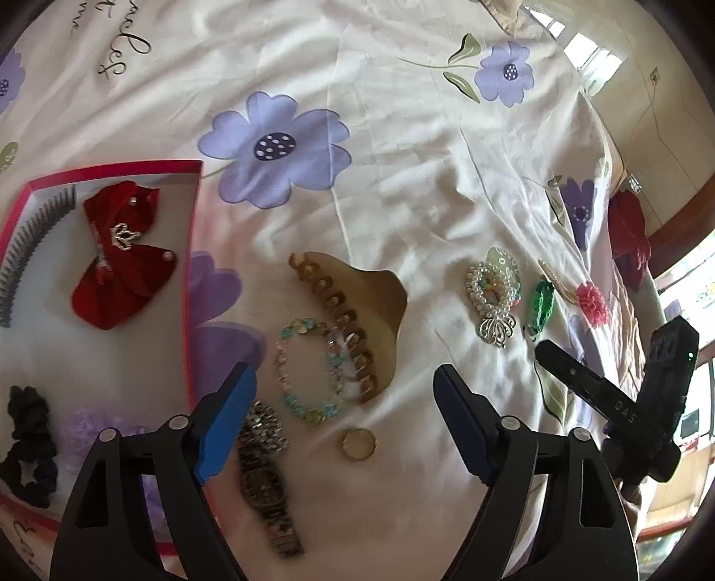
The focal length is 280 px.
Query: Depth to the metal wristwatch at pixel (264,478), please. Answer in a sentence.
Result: From the viewpoint of this photo, the metal wristwatch at pixel (264,478) is 14.4 centimeters away.
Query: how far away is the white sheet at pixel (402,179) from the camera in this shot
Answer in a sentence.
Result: From the viewpoint of this photo, the white sheet at pixel (402,179) is 29.0 centimeters away.
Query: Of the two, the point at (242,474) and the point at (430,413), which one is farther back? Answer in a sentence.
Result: Between the point at (242,474) and the point at (430,413), the object deeper in the scene is the point at (430,413).
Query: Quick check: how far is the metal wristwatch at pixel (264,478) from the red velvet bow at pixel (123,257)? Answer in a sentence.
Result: The 3D distance between the metal wristwatch at pixel (264,478) and the red velvet bow at pixel (123,257) comes to 17.9 centimeters.
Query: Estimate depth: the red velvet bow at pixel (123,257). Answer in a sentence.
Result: In this image, the depth of the red velvet bow at pixel (123,257) is roughly 14.8 centimeters.
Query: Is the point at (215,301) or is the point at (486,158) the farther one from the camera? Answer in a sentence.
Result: Between the point at (215,301) and the point at (486,158), the more distant from the lens is the point at (486,158).
